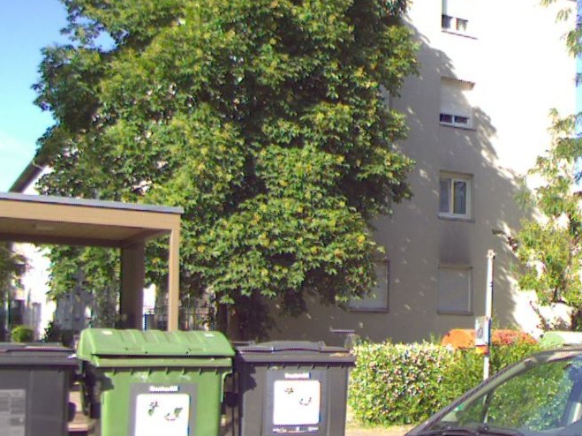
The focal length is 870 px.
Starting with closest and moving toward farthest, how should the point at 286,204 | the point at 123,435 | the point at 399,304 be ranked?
the point at 123,435 → the point at 286,204 → the point at 399,304

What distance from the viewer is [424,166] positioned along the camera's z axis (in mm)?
26396

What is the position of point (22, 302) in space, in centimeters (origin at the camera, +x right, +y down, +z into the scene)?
(-2114, 657, 7120)

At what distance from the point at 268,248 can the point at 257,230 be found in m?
1.04

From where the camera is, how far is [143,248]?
59.1 feet

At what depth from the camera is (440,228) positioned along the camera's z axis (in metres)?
26.4

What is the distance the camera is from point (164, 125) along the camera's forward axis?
19.0 meters

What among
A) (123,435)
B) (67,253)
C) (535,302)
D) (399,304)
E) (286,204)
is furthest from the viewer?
(535,302)

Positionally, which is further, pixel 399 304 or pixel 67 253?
pixel 399 304

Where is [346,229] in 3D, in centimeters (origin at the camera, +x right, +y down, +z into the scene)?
(116, 22, 1801)

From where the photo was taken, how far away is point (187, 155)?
701 inches

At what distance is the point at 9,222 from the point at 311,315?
11036 mm

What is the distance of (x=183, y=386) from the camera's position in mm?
7757

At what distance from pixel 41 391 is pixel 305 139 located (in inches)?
490

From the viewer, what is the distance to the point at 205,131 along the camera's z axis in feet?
59.0

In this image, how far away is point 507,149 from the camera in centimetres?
2769

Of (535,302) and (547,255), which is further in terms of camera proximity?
(535,302)

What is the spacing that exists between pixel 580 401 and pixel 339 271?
543 inches

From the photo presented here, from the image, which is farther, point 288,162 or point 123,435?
point 288,162

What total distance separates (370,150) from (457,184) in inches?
326

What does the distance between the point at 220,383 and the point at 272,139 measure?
35.2 ft

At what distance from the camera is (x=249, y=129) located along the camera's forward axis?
18.7 meters

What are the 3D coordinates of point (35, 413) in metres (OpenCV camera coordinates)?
(-2.04, 1.51, 7.09)
